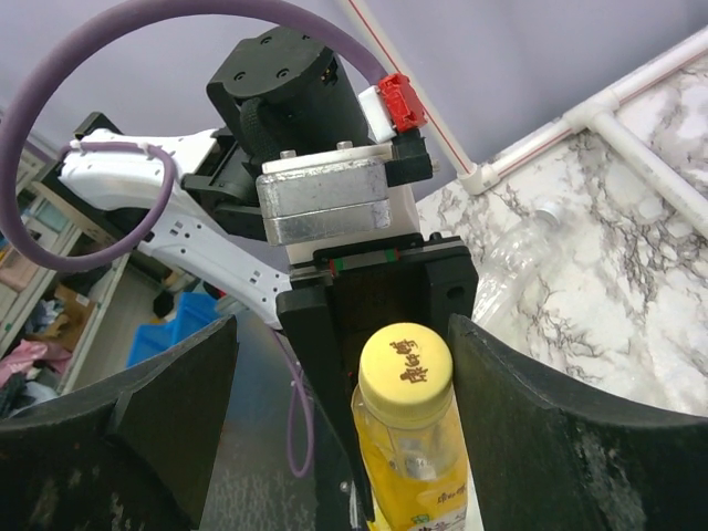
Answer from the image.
Q: How long would a straight line from the yellow cap seen at column 406, row 360 to the yellow bottle seen at column 406, row 419 be? A rough figure will do. Spell it out.
A: nineteen millimetres
Q: Tell me how far into the scene the yellow cap sits, measured from the camera. A rough figure will do. Spell it out.
A: one hundred thirty-six millimetres
Q: Width across the yellow cap, please. A rough figure will do. Spell it out.
A: twenty-nine millimetres
